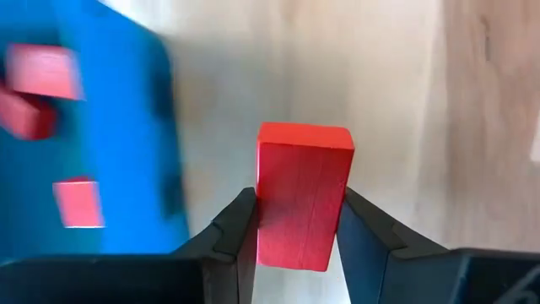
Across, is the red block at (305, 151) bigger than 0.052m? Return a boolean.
false

